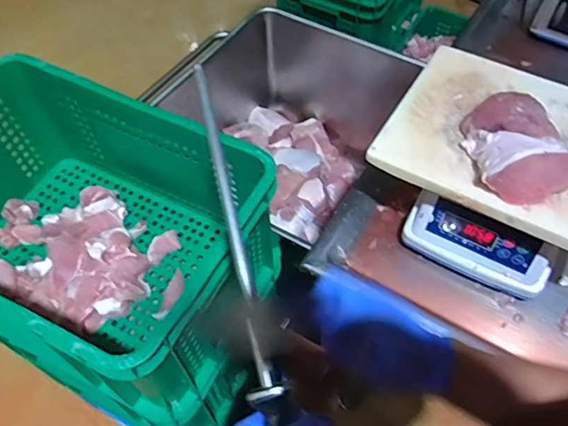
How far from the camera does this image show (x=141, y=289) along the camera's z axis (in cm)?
87.2

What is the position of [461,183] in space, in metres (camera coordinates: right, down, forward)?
(0.250, -0.041, 0.687)

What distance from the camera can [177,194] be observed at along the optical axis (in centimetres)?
97.0

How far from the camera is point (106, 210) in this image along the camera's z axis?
3.061ft

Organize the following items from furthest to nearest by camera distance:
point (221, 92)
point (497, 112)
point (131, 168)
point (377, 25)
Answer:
point (221, 92) > point (377, 25) > point (131, 168) > point (497, 112)

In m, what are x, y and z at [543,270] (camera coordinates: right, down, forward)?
(0.388, 0.086, 0.722)

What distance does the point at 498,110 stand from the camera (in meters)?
0.71

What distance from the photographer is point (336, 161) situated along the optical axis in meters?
1.73

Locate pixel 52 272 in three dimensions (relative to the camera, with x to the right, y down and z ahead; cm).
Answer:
(-38.7, 10.0, 86.8)

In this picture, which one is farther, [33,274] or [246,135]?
[246,135]

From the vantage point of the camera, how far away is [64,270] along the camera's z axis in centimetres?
86.9

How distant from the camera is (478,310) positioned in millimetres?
772

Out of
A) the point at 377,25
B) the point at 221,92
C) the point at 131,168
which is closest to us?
the point at 131,168

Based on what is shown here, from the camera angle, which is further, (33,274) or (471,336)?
(33,274)

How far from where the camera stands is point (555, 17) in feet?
3.56

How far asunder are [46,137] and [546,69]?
44.26 inches

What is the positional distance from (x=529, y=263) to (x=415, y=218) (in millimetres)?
184

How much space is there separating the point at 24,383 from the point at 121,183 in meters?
0.95

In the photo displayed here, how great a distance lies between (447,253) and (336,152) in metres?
1.02

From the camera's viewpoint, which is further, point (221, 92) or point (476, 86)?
point (221, 92)

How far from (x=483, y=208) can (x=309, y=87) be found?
1146 millimetres

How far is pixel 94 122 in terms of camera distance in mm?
907

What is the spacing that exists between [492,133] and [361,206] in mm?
261
